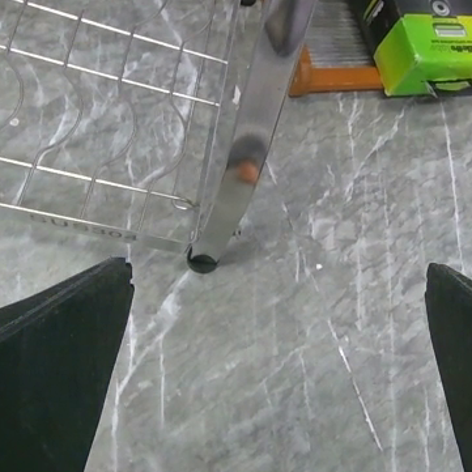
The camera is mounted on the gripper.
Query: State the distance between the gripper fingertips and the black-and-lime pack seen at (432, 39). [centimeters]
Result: 35.6
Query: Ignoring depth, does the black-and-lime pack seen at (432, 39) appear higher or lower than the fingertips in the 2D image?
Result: higher
